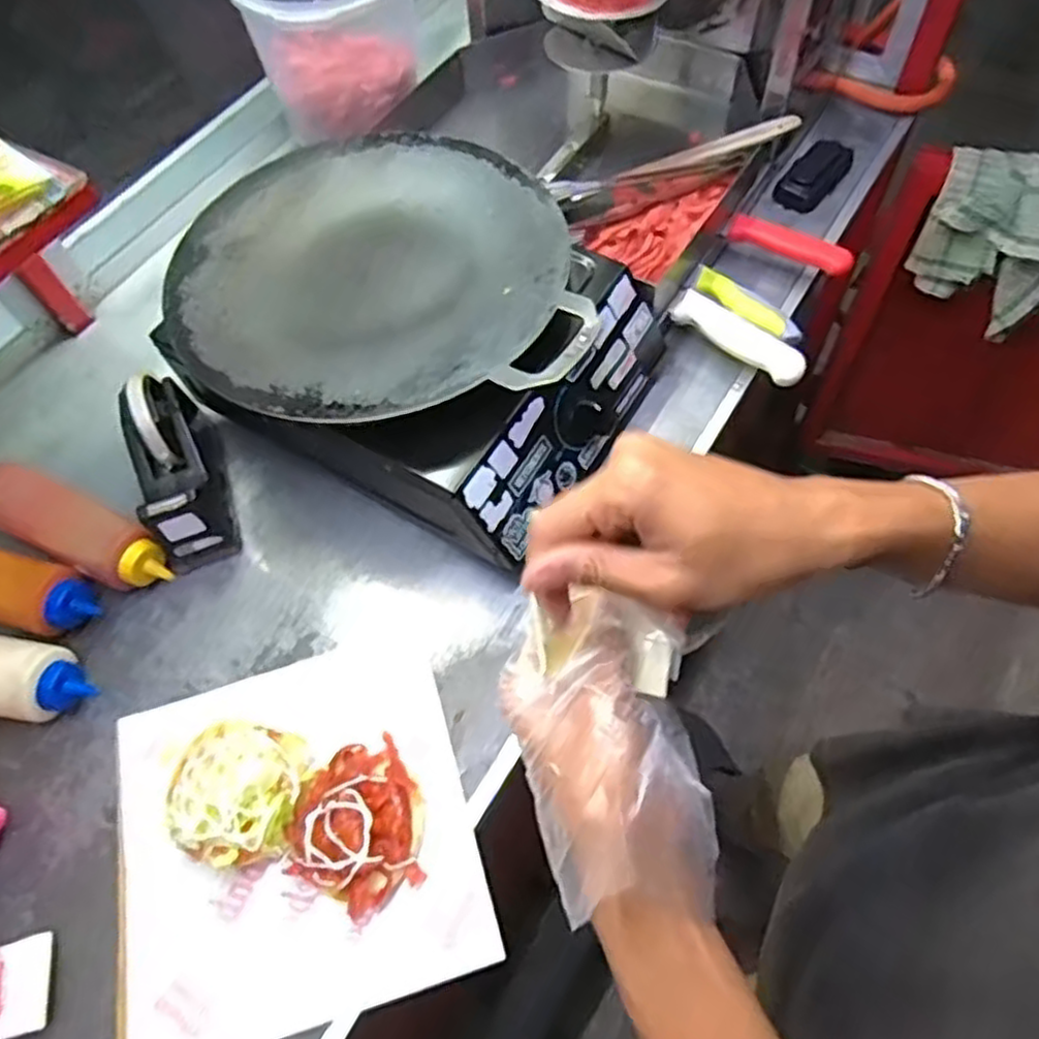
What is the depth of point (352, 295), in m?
0.625
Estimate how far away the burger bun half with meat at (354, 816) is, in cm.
54.0
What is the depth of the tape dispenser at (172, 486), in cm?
67.6
